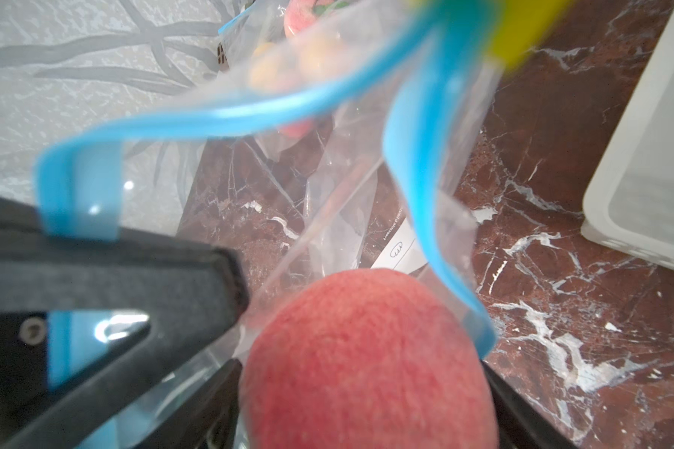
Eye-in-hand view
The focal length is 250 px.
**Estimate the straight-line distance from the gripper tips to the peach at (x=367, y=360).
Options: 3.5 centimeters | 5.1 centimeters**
3.5 centimeters

